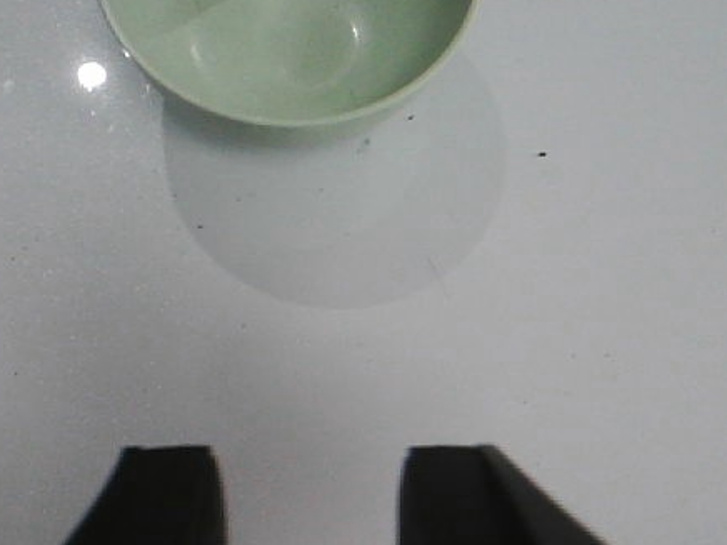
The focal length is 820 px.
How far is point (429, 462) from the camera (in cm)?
10.9
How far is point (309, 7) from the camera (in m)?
0.34
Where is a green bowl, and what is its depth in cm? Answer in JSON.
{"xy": [284, 17], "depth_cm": 34.3}
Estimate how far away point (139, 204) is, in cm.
31.9
